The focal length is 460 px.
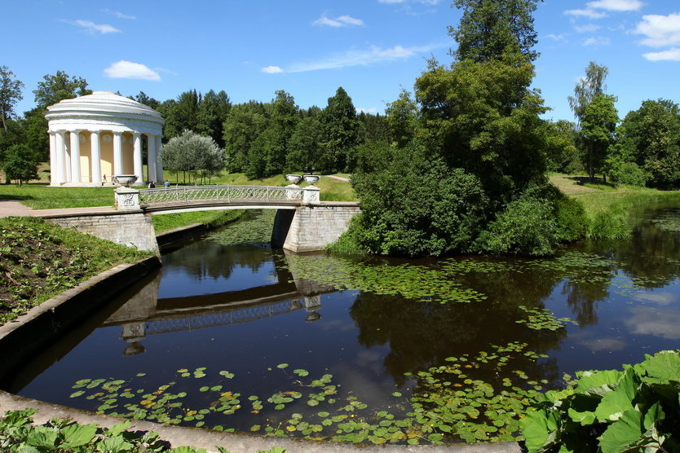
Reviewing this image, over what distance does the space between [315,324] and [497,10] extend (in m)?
20.0

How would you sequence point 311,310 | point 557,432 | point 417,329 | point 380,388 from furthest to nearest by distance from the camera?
1. point 311,310
2. point 417,329
3. point 380,388
4. point 557,432

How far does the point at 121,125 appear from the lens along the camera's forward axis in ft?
127

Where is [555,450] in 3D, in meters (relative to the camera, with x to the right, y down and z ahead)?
(1.70, 1.76, 3.51)

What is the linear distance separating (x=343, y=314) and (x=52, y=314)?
5983 millimetres

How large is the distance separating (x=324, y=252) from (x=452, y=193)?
5866 mm

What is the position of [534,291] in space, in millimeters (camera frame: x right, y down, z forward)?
(5579, 1853, 12713)

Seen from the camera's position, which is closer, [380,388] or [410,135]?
[380,388]

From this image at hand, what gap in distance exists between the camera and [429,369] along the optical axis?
8054 millimetres

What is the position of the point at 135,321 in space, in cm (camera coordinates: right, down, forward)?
(-478, 225, 1183)

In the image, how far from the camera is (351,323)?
10.7m

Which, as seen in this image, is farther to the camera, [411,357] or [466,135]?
[466,135]

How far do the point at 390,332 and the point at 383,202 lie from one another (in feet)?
29.1

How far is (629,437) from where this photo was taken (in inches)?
107

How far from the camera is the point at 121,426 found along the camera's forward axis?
426cm

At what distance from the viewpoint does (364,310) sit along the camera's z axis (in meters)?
11.6

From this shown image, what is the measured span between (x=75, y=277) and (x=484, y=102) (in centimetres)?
1453

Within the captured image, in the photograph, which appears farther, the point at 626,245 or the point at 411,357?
the point at 626,245

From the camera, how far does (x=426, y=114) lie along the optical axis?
19.6 meters

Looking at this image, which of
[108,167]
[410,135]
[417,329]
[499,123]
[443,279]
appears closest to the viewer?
[417,329]

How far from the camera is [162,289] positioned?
48.9 feet

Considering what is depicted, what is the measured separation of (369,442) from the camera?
5823 millimetres

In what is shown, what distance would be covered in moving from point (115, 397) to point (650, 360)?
731cm
